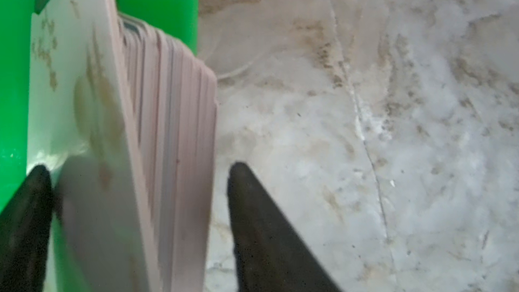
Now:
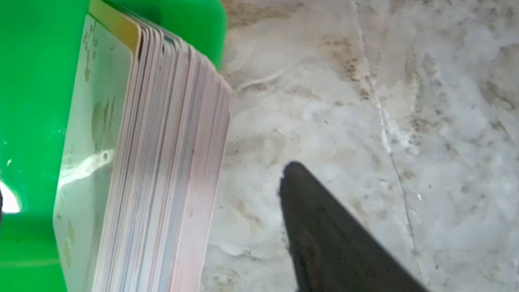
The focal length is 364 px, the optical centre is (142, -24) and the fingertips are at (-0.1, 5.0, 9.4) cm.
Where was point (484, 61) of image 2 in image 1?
[454, 37]
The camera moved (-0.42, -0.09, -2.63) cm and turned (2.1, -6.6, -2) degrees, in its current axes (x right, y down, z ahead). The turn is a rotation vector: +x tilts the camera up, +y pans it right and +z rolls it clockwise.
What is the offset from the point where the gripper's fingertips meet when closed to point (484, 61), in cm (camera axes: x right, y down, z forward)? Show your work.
Same point in image 1: (454, 37)
Lens distortion: small
With the camera's turn undone = (454, 37) rotated by (-2.1, 6.6, 2) degrees = (535, 72)
Shift in x = 535 - 484 = 51 px
Pixels from centre = 535 - 142 = 393 px
Depth = (focal length * move right - pixels from centre * move ahead) / shift = (364 * (-0.42) - 393 * (-2.63)) / 51 = (-152.88 - (-1033.59)) / 51 = 880.71 / 51 = 17.3 cm
Right of the camera: about 16.3 cm
Down from the camera: about 3.8 cm
From the fingertips = (right, down, depth) - fingertips = (16.3, 3.8, 17.3) - (-0.1, 5.0, 9.4) = (16.4, -1.2, 7.9) cm
If I closed now, would that point be between the fingertips? no
